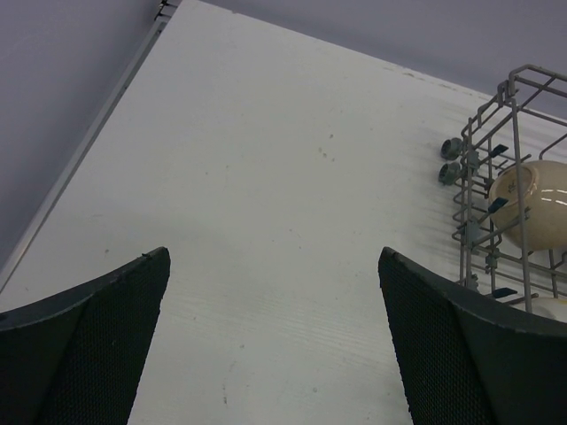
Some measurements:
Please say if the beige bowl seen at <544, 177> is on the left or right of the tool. right
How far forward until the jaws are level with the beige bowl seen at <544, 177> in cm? 21.0
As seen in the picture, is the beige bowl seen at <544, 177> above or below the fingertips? above
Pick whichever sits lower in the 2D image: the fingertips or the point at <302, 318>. the point at <302, 318>
